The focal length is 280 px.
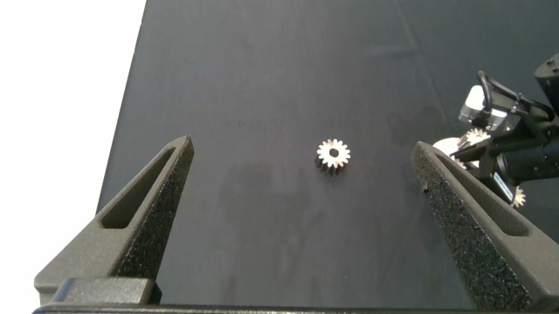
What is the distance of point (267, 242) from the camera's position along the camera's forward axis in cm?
40.3

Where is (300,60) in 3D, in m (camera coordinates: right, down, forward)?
(0.043, -0.194, 0.569)

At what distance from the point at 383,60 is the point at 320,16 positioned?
0.589 feet

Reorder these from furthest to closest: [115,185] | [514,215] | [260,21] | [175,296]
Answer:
[260,21] → [115,185] → [175,296] → [514,215]

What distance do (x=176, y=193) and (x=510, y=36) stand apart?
2.652 feet

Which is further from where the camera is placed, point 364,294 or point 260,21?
point 260,21

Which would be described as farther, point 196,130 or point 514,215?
point 196,130

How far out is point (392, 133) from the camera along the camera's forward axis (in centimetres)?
49.3

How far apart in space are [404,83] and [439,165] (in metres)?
0.503

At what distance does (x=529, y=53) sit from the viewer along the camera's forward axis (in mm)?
599

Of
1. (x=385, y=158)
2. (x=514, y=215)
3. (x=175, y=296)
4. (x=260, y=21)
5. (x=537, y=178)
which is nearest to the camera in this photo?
(x=514, y=215)

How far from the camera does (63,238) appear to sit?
0.394 m

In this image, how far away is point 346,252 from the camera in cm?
40.0

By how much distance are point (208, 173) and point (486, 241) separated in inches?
15.99

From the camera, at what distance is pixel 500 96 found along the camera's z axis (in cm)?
33.2

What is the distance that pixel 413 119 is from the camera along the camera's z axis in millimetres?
509

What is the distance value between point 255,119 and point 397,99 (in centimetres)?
27.0

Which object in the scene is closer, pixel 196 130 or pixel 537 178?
pixel 537 178

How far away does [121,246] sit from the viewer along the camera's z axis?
70mm

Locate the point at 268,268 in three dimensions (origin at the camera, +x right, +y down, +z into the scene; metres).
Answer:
(-0.015, 0.152, 0.387)

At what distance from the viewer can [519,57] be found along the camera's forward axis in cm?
59.4

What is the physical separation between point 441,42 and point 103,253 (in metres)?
0.722

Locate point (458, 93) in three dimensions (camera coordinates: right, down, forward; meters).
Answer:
(0.346, -0.122, 0.542)
